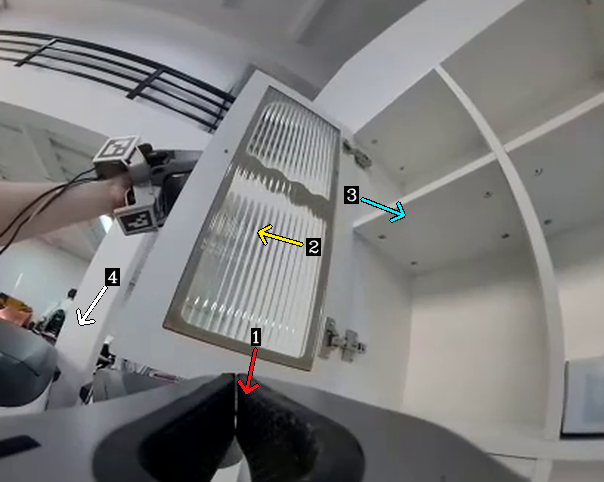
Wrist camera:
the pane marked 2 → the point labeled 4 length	1.228 m
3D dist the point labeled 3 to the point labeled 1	0.382 m
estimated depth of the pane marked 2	0.320 m
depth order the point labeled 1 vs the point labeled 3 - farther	the point labeled 3
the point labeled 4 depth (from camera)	0.745 m
